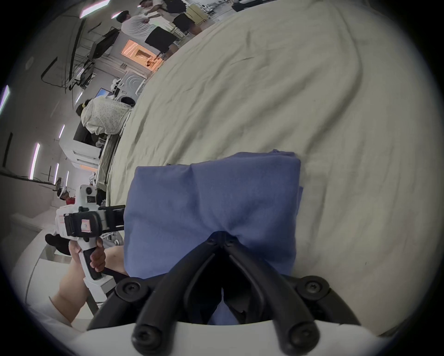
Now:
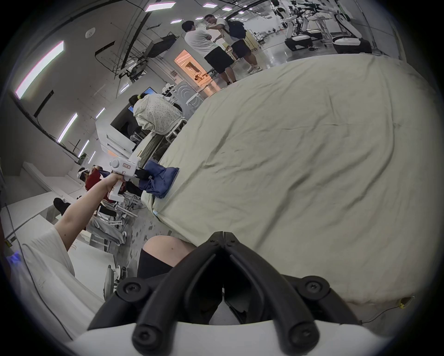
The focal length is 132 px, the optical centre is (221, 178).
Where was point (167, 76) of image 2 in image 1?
[117, 71]
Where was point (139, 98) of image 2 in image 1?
[84, 106]
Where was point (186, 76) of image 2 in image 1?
[137, 65]
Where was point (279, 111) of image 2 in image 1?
[187, 72]
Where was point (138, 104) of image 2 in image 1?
[83, 113]
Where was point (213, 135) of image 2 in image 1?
[138, 124]
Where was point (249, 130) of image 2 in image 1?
[158, 107]
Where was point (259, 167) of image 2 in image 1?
[156, 151]
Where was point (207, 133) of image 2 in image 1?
[136, 123]
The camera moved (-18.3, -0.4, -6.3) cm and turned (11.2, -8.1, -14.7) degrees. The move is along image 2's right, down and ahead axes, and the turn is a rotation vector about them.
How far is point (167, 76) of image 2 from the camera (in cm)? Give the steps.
Same point in image 1: (117, 71)
Lens distortion: too large to triangulate
Depth ≈ 566.2 cm
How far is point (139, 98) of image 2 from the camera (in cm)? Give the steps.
Same point in image 1: (84, 106)
Lens distortion: too large to triangulate
Depth ≈ 117.4 cm
